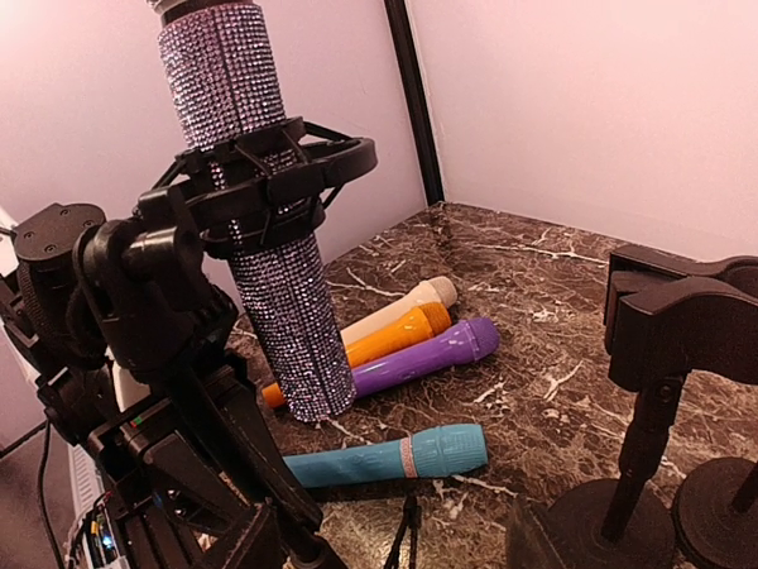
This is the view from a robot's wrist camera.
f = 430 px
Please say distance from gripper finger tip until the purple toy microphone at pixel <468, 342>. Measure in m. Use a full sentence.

From the end effector fingertips to the purple toy microphone at pixel <468, 342> it is 0.364 meters.

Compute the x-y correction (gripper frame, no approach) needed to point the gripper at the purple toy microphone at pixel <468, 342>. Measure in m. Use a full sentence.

In the tool frame, pointing the fingers straight at the purple toy microphone at pixel <468, 342> calls for a shift of 0.077 meters right and 0.142 meters down.

